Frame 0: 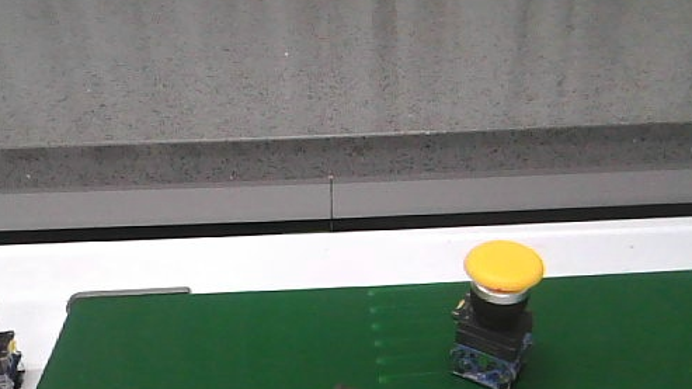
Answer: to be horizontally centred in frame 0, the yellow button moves left.
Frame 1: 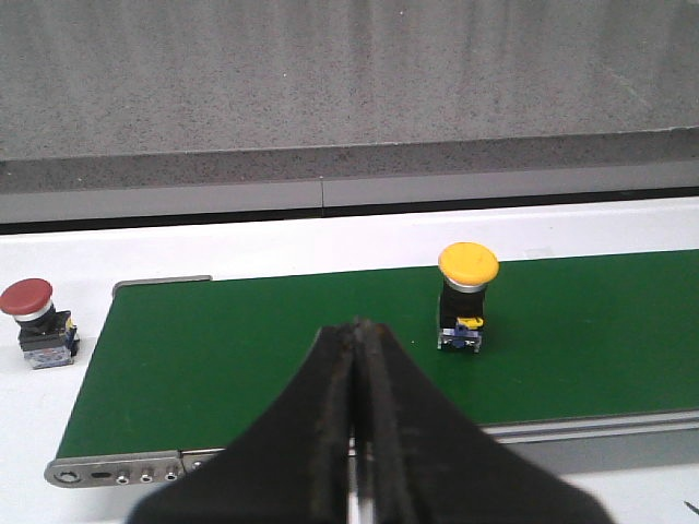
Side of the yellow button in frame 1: right.
